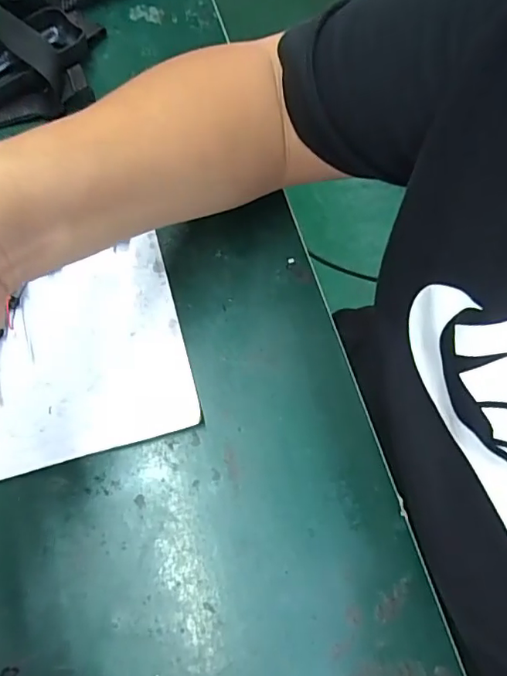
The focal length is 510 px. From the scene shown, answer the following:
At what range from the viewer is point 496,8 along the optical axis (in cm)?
20.8

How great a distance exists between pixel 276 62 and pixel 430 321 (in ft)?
0.591

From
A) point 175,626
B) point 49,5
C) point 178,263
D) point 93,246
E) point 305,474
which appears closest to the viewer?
point 93,246

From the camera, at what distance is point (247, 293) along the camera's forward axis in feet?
1.218

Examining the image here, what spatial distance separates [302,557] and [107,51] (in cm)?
43.8

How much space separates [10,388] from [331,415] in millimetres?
216

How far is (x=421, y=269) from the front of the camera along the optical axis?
0.300m

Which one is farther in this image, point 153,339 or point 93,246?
point 153,339

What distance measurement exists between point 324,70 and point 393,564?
28.8cm

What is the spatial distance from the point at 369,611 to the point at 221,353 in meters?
0.180

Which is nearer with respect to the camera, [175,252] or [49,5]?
[175,252]

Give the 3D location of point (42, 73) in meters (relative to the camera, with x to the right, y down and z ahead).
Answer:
(-0.165, -0.207, 0.390)

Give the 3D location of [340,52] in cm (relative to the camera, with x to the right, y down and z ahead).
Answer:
(4.7, -15.6, 28.1)

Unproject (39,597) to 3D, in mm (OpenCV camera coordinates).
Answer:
(-126, 153, 299)

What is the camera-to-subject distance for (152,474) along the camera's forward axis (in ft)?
1.066

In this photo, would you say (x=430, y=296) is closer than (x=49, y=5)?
Yes

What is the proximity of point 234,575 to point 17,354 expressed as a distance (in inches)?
8.07

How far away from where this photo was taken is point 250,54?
31.9cm

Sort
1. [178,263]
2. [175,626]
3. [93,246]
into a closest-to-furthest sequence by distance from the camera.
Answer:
[93,246], [175,626], [178,263]

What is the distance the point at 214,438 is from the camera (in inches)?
13.19

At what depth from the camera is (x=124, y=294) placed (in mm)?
364

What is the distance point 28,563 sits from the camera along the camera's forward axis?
0.305 metres

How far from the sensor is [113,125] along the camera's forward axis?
10.03 inches
